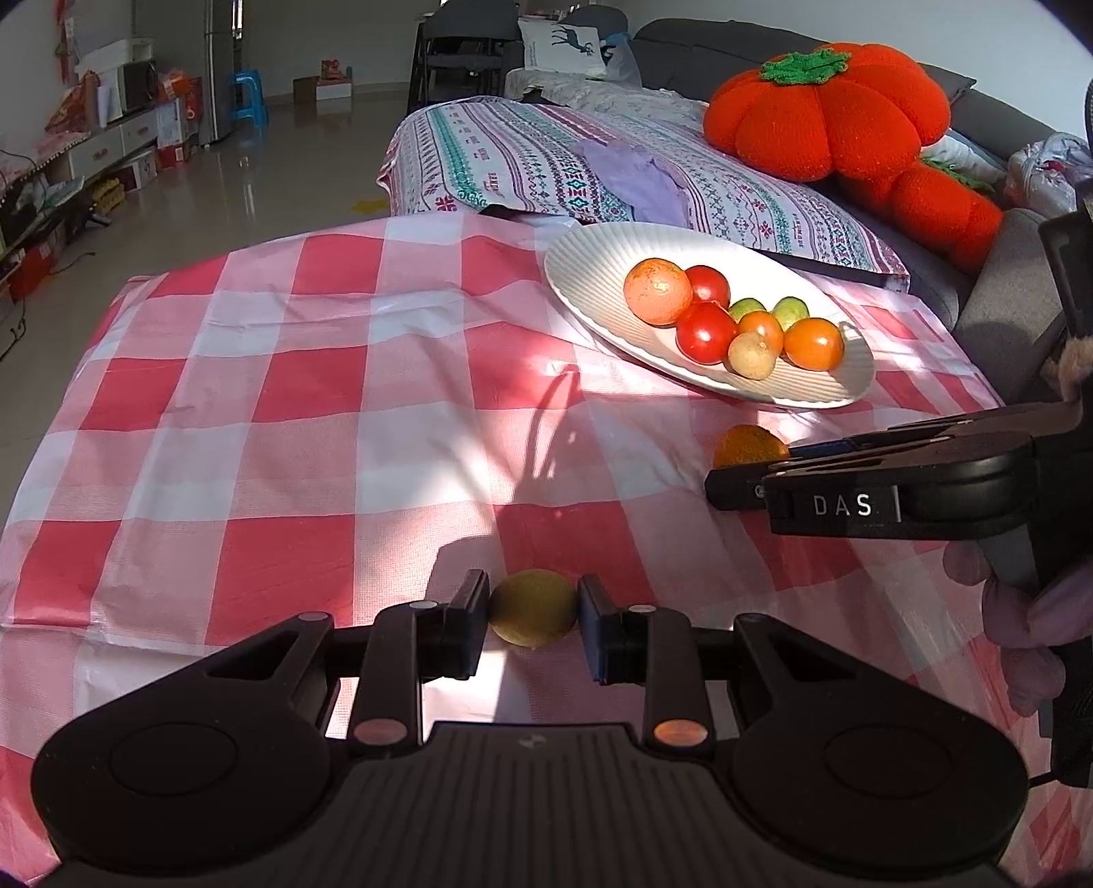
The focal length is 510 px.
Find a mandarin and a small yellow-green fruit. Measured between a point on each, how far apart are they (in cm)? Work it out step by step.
Mandarin: at (749, 445), depth ≈ 20.1 cm
Small yellow-green fruit: at (533, 606), depth ≈ 14.2 cm
Offset across the image ≈ 10.3 cm
Depth offset = 20.1 - 14.2 = 5.9 cm
Distance = √(offset across the image² + depth offset²) = √(10.3² + 5.9²) = 11.9 cm
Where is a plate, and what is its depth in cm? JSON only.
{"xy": [587, 274], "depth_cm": 29.7}
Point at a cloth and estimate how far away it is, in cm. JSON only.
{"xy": [274, 410], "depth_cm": 22.1}
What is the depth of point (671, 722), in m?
0.063
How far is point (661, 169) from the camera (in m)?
0.387
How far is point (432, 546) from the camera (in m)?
0.184
